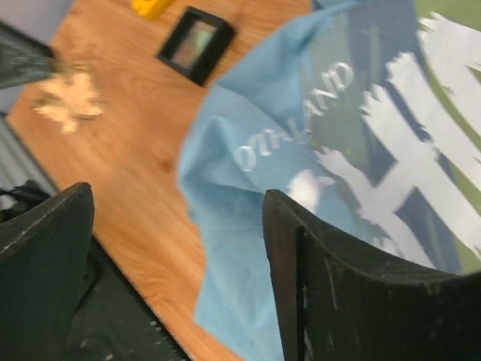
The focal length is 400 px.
### Would a depth camera at this viewpoint give the black-framed square a greater depth reading than the brooch?
yes

### If you ran np.fliplr on the photo, which side would the garment located at (406, 109) appear on, left or right?
left

### Would the brooch survive a crop that discards the left half of the image?
no

### If the brooch were pushed directly away from the centre of the photo, which way would it move in the image, left or right?
left

